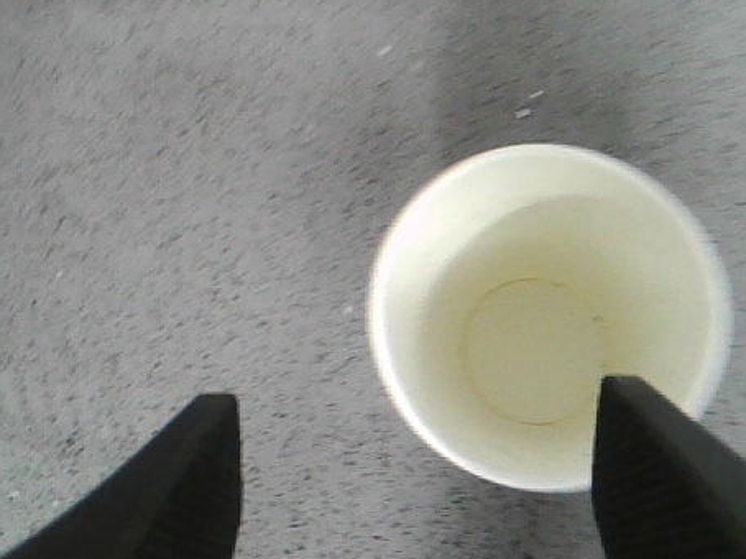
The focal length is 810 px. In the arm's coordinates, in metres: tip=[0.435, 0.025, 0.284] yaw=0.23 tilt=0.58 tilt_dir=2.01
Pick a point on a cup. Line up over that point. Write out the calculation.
Cup: at (543, 268)
Where the gripper would land: (453, 413)
Offset right in the image: about 0.029 m
Offset up in the image: about 0.052 m
Image right, in the arm's axes = (cos(yaw), sin(yaw)) = (cos(0.23), sin(0.23)) = (0.974, 0.228)
Image up, in the arm's axes = (-sin(yaw), cos(yaw)) = (-0.228, 0.974)
Move = offset right * image right + offset up * image up = 0.029 * (0.974, 0.228) + 0.052 * (-0.228, 0.974) = (0.016, 0.057) m
New position = tip + move = (0.435, 0.025) + (0.016, 0.057) = (0.451, 0.082) m
Distance to move = sqrt(0.016^2 + 0.057^2) = 0.059 m
Lined up before the move (within 0.02 m)? 0.059 >= 0.02, so no
